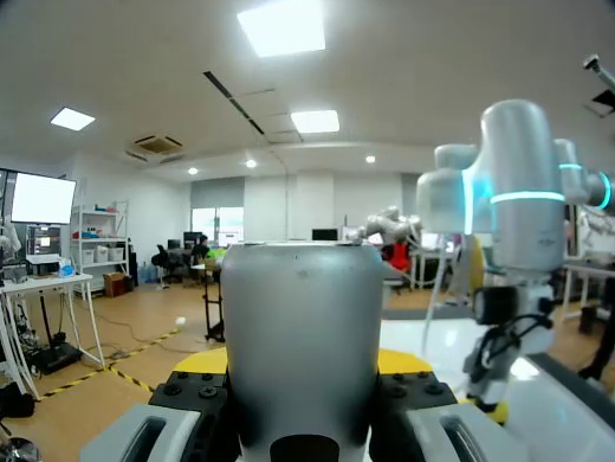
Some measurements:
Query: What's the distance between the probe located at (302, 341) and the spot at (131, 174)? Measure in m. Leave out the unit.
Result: 5.53
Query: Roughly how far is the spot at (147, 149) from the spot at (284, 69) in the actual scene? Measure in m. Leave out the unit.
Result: 3.01
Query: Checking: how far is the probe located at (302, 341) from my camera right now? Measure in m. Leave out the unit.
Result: 0.06
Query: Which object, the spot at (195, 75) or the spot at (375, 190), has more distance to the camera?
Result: spot at (375, 190)
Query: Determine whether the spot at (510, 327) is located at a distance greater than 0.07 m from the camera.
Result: yes
